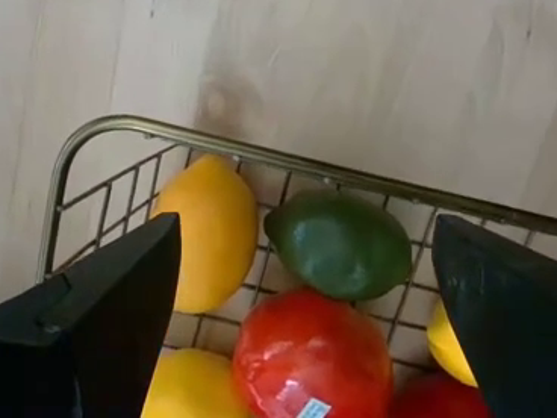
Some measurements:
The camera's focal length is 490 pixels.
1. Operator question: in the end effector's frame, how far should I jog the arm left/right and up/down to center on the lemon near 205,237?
The in-plane displacement from the gripper axis to the lemon near 205,237 amounts to 3.0 centimetres left and 6.0 centimetres down.
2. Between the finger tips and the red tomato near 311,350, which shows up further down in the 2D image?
In the 2D image, the red tomato near 311,350 appears further down.
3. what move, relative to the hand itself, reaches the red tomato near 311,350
Your fingertips get to the red tomato near 311,350 if you move the hand 2.0 centimetres right, 11.4 centimetres down and 9.1 centimetres forward.
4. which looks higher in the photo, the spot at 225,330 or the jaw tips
In the photo, the jaw tips appear higher than the spot at 225,330.
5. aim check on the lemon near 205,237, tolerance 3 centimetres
no
